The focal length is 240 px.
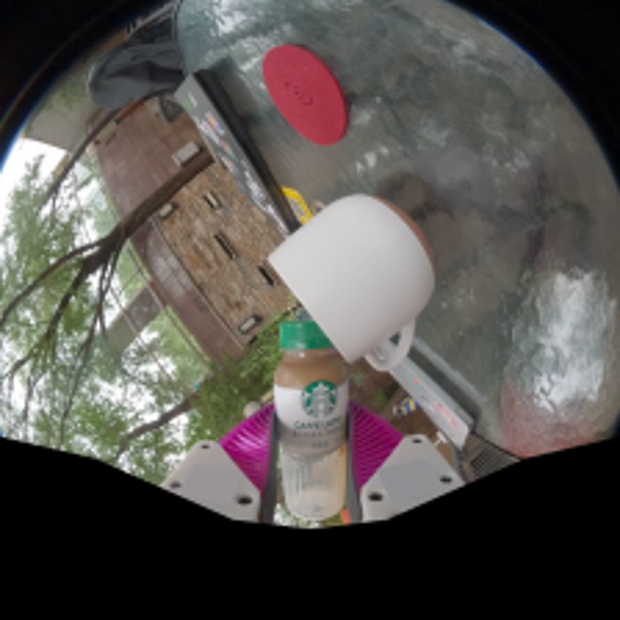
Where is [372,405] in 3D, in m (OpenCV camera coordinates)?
(0.849, 1.318, 3.053)

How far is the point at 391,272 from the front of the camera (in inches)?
5.61

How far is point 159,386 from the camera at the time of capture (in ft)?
10.19

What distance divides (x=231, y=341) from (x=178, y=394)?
1220mm

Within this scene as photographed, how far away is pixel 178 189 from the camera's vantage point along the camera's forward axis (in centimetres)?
324.2

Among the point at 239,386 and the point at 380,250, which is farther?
the point at 239,386

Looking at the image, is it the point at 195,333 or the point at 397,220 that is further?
the point at 195,333

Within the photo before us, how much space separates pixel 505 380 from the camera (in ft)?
0.48

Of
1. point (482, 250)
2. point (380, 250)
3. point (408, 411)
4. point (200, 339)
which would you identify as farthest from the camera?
point (200, 339)

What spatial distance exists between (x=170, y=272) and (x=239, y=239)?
123.4cm

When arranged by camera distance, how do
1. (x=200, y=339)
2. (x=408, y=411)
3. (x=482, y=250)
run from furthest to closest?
(x=200, y=339) > (x=408, y=411) > (x=482, y=250)

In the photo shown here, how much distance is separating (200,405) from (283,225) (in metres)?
2.98

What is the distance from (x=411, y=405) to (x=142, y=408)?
401.4 cm

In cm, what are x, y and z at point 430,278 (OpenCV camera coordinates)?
(8.5, -2.2, 15.5)

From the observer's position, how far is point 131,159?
311.4 centimetres

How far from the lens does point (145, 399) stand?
9.911ft

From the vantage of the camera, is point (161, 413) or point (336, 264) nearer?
point (336, 264)

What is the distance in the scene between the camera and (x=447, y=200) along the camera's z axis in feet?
0.35

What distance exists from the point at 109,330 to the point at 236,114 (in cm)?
446.6

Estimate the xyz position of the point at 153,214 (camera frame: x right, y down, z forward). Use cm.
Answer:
(-260.9, -157.5, 318.2)

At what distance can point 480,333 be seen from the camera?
15.5 cm

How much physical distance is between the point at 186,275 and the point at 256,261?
1.11 meters

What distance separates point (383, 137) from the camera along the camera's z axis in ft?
0.36
